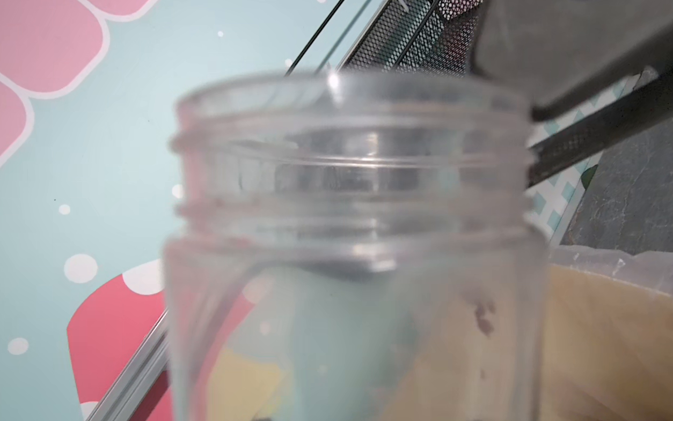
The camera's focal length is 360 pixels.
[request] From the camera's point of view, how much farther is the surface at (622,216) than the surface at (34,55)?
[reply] ~10.3 centimeters
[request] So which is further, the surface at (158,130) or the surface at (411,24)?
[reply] the surface at (411,24)
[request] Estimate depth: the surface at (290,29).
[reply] ~47.9 centimeters
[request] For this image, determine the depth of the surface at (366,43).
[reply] ~46.2 centimeters
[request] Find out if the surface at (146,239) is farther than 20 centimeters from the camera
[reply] yes
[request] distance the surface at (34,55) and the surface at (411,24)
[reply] ~41.8 centimeters
